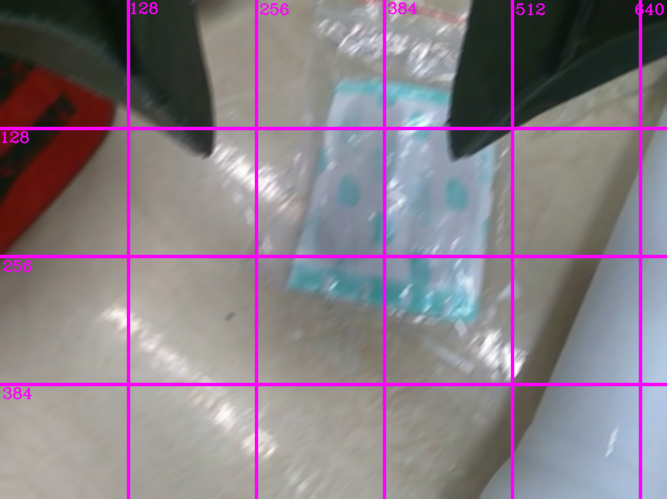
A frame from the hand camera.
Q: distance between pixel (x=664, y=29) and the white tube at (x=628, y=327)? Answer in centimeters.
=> 9.8
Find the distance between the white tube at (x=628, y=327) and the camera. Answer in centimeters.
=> 14.3
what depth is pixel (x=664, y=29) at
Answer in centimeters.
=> 6.7
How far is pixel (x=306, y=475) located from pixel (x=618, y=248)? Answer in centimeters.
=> 12.0
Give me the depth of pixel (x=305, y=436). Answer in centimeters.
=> 16.9
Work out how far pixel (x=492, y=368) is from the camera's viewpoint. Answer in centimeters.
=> 17.4
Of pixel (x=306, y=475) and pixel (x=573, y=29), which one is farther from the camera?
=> pixel (x=306, y=475)
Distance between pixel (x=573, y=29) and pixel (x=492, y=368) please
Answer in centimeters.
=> 12.1
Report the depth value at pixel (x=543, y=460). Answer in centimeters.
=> 13.5
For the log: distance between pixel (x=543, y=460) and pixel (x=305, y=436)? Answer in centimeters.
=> 7.1
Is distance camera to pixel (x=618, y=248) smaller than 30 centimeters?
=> yes
